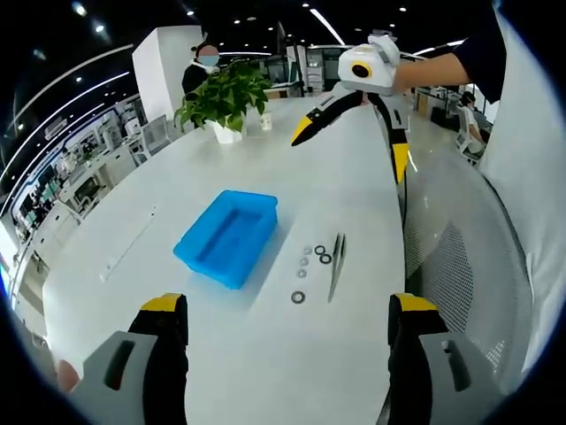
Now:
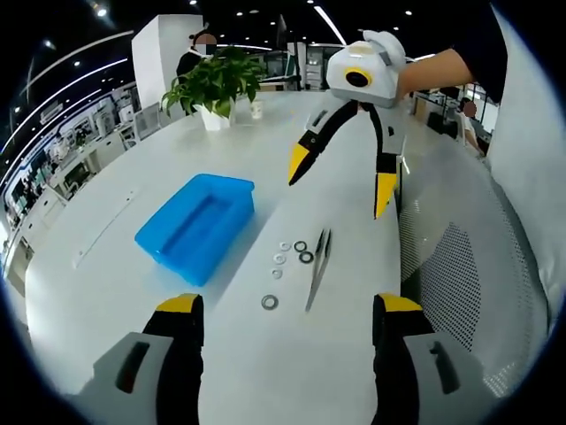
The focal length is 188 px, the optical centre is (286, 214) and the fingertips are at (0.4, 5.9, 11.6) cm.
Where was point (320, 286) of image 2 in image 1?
[338, 283]
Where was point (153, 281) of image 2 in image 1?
[191, 288]
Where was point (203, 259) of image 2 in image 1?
[239, 266]
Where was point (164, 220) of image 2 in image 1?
[198, 234]
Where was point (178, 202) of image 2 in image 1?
[209, 216]
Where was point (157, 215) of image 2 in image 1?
[192, 230]
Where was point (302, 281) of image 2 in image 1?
[323, 279]
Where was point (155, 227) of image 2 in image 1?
[191, 240]
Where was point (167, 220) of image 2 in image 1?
[200, 233]
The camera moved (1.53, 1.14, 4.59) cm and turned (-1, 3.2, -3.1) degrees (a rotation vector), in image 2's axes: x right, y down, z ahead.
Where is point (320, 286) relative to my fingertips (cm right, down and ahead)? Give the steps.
Same point in image 1: (338, 283)
Lens distortion: small
With the camera's turn undone = (338, 283) rotated by (1, -3.2, 3.1) degrees = (323, 281)
Disparity in y = 281 − 286 = -5 px, too small to triangulate
Depth ≈ 20.6 cm
Right of the camera ≈ 3.9 cm
Down from the camera ≈ 8.5 cm
From the fingertips = (right, down, depth) − fingertips = (3.9, 8.5, 20.6) − (0.4, 5.9, 11.6) = (3.5, 2.6, 9.0) cm
Is that point where the fingertips would close? no
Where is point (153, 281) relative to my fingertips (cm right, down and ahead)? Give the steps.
Same point in image 1: (191, 288)
Lens distortion: too large to triangulate
Depth ≈ 20.6 cm
Right of the camera ≈ -19.1 cm
Down from the camera ≈ 9.6 cm
From the fingertips = (right, down, depth) − fingertips = (-19.1, 9.6, 20.6) − (0.4, 5.9, 11.6) = (-19.5, 3.7, 9.0) cm
Is that point where the fingertips would close? no
